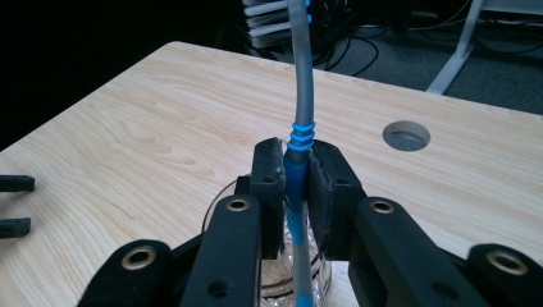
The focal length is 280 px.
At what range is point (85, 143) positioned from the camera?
1.414 feet

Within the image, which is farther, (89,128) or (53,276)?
(89,128)

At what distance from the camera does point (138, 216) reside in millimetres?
314

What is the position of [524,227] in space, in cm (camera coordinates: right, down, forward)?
(20.8, 6.1, 22.7)

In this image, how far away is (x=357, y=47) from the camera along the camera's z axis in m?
1.698

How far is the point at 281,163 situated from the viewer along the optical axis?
0.297ft

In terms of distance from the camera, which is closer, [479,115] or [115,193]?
[479,115]

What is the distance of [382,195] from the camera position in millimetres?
271

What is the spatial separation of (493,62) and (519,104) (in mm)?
331

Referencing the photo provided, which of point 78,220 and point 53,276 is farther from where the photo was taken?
point 78,220

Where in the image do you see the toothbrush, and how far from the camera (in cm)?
(301, 96), 9.0 cm

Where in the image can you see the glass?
[320,279]

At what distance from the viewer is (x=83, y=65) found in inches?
32.80

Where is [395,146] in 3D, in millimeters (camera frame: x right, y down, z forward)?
(140, -8, 313)

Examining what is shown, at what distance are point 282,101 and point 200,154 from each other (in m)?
0.138

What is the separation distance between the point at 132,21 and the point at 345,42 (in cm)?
127.5

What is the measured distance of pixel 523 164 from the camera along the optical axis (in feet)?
0.868

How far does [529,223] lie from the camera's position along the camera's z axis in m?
0.228

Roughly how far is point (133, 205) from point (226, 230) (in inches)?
12.09
